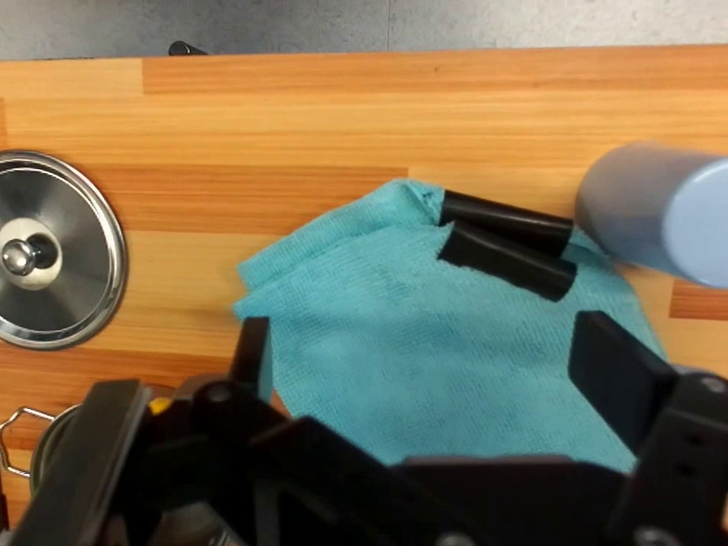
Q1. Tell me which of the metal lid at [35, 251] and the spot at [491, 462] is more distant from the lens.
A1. the metal lid at [35, 251]

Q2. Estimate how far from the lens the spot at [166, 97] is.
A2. about 9.7 inches

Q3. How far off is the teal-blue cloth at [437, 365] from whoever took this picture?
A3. about 10.0 inches

